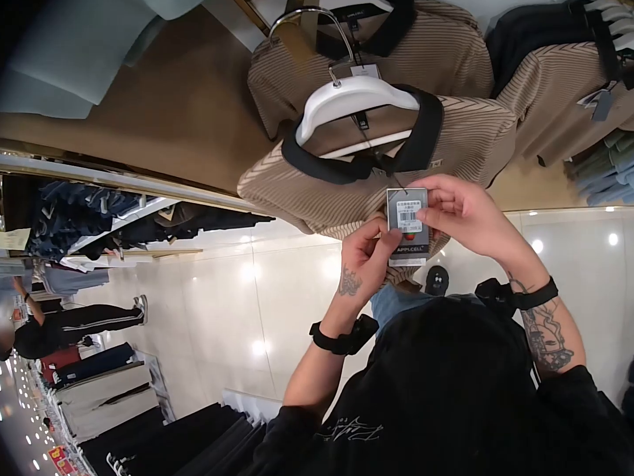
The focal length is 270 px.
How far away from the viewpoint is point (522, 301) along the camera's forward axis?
9.77 inches

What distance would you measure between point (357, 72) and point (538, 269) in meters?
0.452

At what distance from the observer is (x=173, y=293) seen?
2046 mm

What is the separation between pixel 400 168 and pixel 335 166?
86 millimetres

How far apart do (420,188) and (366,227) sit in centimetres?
8.4

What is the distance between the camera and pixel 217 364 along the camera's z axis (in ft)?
6.255

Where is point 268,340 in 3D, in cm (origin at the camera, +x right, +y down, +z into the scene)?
(-34.5, 67.3, 170.7)

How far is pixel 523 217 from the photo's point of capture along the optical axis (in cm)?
115.7

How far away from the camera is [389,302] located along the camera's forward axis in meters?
0.670

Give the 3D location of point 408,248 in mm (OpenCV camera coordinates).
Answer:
(115, 13, 325)

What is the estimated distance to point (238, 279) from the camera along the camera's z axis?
1.813 meters

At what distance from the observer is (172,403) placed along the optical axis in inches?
84.13

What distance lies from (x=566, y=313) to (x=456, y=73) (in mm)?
482

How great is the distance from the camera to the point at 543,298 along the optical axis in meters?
0.229

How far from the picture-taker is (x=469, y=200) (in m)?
0.257

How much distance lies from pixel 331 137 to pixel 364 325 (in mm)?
282

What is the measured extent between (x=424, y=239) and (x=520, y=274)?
5.07 inches

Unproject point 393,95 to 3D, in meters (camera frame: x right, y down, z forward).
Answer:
(0.072, -0.150, 0.243)
